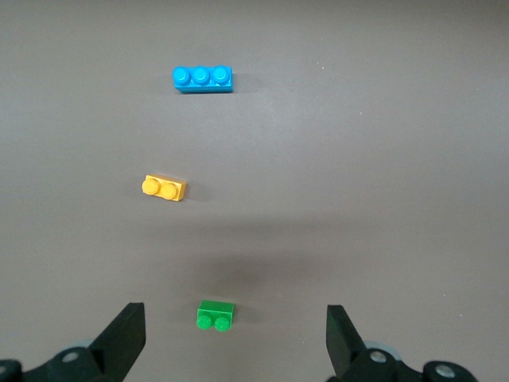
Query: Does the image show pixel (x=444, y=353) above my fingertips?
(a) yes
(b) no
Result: b
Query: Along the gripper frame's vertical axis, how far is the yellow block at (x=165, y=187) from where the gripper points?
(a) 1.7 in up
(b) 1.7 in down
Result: a
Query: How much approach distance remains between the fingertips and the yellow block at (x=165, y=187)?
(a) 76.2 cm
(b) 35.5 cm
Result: b
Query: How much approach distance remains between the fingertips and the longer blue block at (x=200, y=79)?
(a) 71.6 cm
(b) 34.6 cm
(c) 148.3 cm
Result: b
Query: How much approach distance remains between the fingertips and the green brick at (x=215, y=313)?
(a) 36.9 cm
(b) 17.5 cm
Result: a
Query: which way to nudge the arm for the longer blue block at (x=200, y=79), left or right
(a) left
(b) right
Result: a
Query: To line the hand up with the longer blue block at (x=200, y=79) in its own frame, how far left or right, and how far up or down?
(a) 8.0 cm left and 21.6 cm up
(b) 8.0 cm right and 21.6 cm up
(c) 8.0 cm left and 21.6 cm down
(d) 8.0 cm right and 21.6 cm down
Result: a
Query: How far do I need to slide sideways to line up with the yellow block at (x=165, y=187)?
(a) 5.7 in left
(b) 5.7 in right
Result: a
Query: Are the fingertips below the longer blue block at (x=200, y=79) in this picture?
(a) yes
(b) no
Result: a
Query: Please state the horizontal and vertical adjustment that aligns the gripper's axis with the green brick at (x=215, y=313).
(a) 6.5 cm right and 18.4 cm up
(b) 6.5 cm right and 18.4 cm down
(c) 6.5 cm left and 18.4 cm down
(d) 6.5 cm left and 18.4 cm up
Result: c
